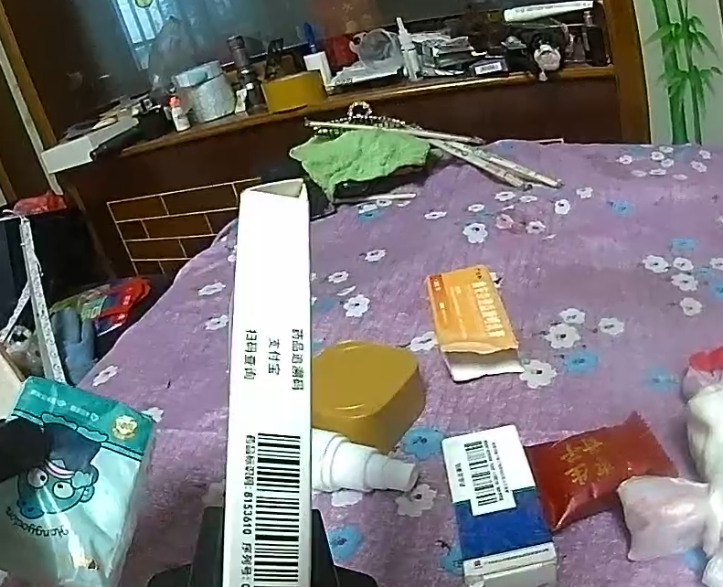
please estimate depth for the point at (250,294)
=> It's roughly 0.098 m from the lens.
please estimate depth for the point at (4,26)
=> It's roughly 1.039 m from the lens.
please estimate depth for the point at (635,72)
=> It's roughly 0.773 m from the lens.
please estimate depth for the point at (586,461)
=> It's roughly 0.222 m from the lens.
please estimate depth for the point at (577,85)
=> It's roughly 0.800 m from the lens.
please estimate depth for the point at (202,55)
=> It's roughly 1.121 m from the lens.
